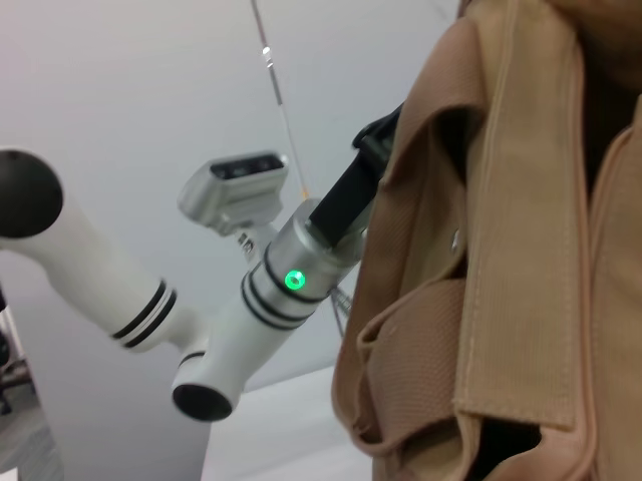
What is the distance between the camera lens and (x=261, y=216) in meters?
0.44

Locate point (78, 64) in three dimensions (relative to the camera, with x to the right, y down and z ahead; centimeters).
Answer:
(-30.1, -21.5, 74.1)

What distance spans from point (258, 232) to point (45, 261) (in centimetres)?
16.7

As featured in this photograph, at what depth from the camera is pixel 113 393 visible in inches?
30.86

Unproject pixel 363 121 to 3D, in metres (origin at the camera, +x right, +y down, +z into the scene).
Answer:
(0.048, -0.162, 0.819)

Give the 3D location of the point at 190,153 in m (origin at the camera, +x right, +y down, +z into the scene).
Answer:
(-0.176, -0.113, 0.776)

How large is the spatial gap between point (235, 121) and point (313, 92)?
110mm

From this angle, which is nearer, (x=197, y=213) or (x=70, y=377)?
(x=197, y=213)

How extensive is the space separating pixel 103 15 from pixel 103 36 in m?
0.03

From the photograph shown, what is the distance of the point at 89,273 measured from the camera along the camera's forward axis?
1.598ft

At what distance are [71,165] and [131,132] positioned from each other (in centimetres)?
8.2

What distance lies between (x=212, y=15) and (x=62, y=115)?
0.22 meters

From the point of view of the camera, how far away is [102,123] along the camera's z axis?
2.469 feet

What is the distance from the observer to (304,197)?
812 millimetres

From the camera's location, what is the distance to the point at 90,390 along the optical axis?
77.8cm

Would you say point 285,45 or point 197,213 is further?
point 285,45

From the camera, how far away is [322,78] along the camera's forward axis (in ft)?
2.63

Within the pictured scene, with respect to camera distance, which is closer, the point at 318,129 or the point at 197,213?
the point at 197,213

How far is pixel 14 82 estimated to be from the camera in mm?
728

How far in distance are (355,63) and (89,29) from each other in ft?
1.09

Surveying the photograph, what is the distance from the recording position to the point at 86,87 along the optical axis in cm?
74.5
